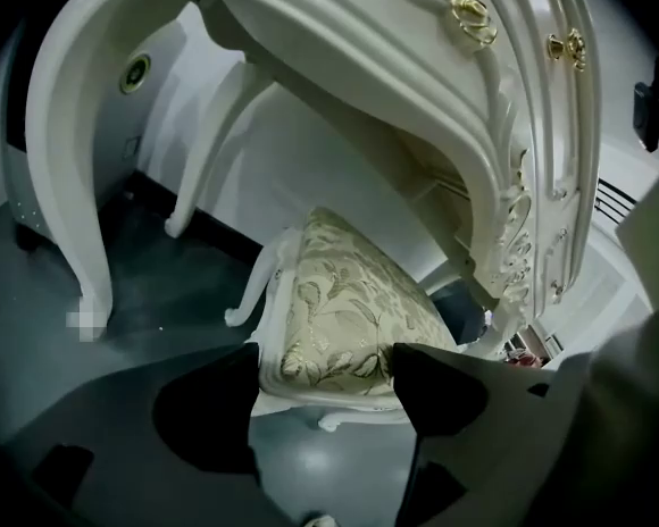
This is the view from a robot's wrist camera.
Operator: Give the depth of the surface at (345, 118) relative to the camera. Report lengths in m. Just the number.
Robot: 0.309
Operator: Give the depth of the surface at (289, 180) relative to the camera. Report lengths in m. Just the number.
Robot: 0.456
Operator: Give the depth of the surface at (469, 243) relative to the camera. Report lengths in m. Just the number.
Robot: 0.214
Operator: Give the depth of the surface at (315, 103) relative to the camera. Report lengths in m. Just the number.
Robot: 0.286
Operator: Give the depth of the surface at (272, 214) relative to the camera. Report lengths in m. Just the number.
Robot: 0.524
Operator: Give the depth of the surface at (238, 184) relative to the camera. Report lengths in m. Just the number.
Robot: 0.448
